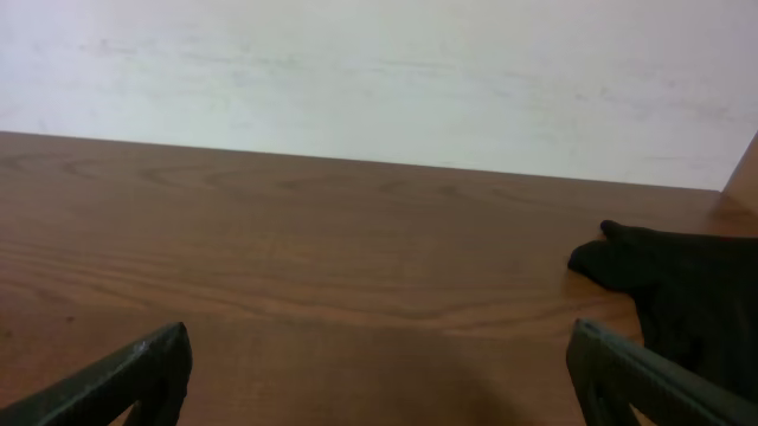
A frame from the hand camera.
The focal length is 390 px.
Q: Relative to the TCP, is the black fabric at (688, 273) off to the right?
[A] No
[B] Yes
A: [B] Yes
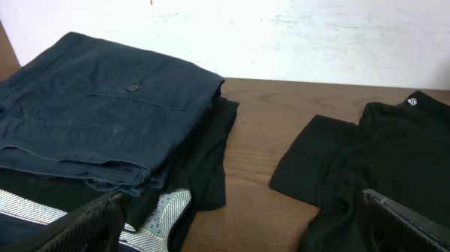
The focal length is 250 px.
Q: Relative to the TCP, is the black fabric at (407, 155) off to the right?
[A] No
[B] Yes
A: [B] Yes
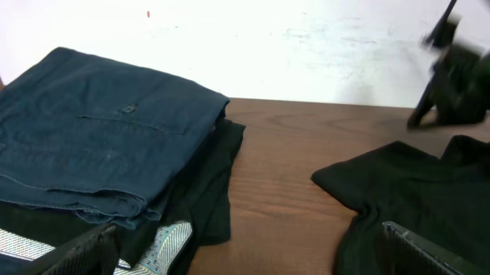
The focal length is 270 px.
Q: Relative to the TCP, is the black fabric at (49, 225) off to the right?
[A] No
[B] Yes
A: [A] No
